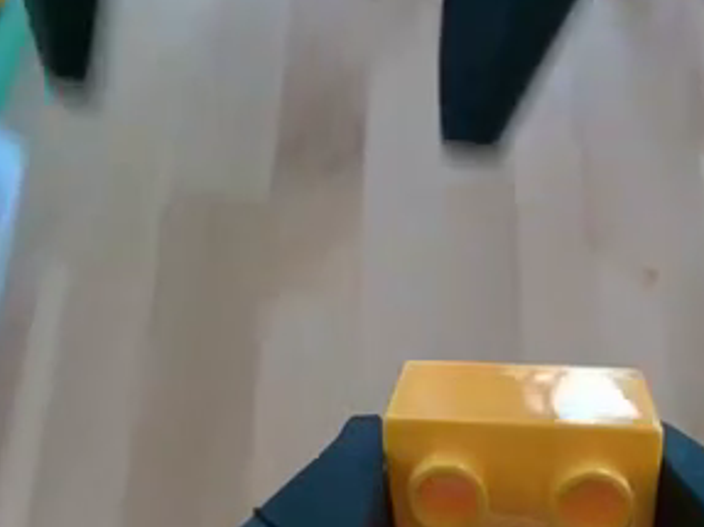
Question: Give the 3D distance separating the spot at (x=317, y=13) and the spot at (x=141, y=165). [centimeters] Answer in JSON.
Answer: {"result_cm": 15.3}

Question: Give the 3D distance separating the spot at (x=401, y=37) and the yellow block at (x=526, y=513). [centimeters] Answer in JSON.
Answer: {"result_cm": 43.8}

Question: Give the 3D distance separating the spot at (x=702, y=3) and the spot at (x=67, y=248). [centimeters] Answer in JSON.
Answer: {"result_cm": 52.5}

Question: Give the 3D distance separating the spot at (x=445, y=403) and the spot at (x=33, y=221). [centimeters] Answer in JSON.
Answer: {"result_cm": 31.6}

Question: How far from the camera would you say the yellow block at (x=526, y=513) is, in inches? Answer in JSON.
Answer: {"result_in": 3.7}

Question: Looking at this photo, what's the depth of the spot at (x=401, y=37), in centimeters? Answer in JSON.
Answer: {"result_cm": 49.9}

